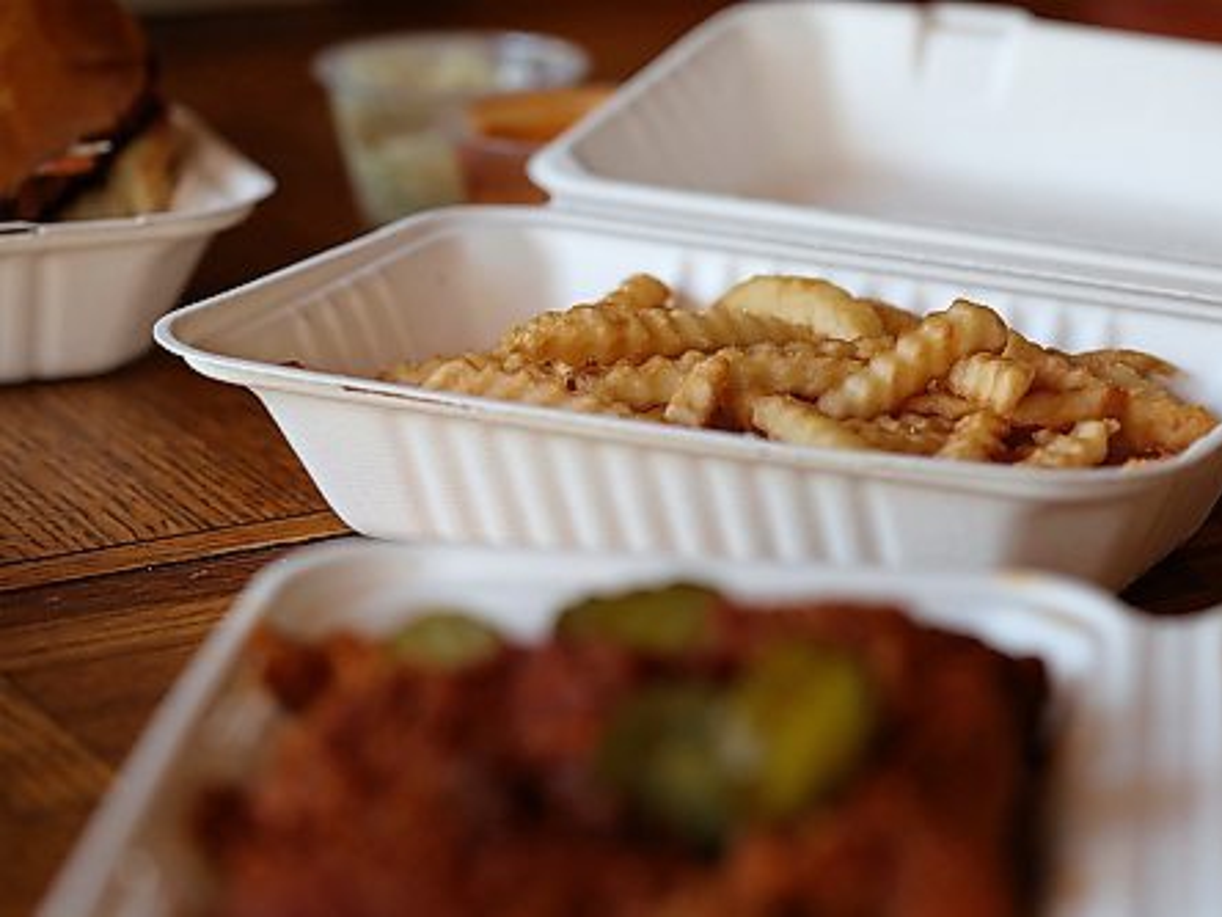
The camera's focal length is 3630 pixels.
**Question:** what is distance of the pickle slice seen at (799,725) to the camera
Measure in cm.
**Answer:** 56.1

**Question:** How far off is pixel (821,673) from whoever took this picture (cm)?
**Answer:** 56.7

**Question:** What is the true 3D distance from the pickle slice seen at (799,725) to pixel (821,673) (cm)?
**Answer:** 1.0

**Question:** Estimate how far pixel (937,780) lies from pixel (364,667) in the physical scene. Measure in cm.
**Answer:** 9.8

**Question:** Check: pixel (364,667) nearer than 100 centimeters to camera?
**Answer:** Yes.

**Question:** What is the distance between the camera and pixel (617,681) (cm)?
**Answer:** 57.0

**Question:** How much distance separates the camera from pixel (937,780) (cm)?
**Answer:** 56.5

